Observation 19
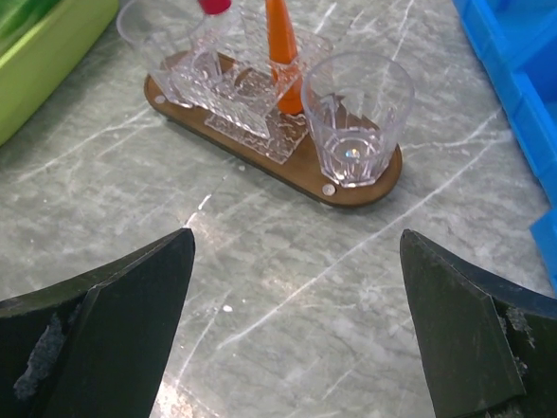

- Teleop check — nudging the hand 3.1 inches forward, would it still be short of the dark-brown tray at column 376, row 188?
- Yes
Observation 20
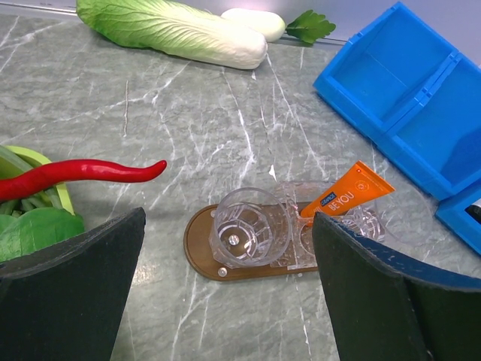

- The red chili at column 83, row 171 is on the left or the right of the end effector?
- Left
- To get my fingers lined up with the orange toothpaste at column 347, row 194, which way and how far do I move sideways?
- Right 4.9 inches
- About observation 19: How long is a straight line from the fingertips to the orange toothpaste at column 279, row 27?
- Roughly 7.8 inches
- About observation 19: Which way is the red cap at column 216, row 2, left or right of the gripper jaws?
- Left
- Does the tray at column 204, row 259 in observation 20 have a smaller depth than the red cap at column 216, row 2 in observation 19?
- No
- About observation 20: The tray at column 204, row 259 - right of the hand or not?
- No
